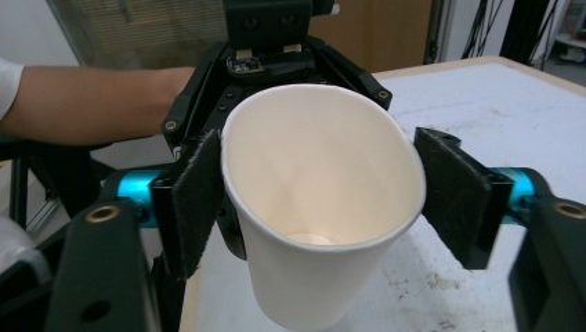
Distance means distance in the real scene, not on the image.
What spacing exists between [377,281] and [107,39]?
6.345ft

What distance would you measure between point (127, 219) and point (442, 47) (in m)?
2.21

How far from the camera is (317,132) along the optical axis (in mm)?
119

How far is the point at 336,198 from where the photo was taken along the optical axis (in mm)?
131

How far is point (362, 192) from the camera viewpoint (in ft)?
0.39

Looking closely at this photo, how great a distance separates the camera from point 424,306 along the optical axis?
199 millimetres

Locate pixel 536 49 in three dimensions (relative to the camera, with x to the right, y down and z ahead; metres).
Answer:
(0.950, -0.453, 1.160)

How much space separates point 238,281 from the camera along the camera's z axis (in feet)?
0.76

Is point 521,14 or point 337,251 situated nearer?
point 337,251

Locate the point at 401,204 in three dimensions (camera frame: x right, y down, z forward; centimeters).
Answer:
(3.5, 1.2, 9.6)

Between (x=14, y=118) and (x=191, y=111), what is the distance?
296 millimetres

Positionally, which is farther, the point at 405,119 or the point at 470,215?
the point at 405,119

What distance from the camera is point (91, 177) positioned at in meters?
0.44

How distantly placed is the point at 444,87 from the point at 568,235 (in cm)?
48.6

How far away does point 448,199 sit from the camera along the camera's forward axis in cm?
8.4

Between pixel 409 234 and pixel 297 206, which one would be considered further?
pixel 409 234

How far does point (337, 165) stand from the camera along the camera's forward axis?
0.404 ft

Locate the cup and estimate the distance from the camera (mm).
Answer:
[318, 208], 139 mm
